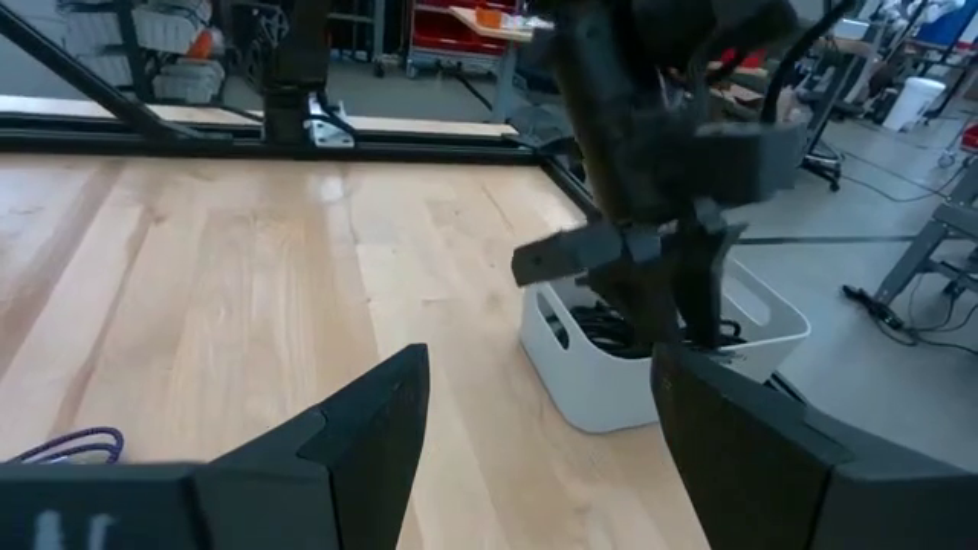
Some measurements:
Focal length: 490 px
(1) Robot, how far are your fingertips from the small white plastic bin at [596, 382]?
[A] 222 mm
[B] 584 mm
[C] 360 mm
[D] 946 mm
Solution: [A]
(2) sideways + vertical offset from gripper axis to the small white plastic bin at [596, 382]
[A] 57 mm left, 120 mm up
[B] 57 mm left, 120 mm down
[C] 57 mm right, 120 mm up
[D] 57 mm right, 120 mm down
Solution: [D]
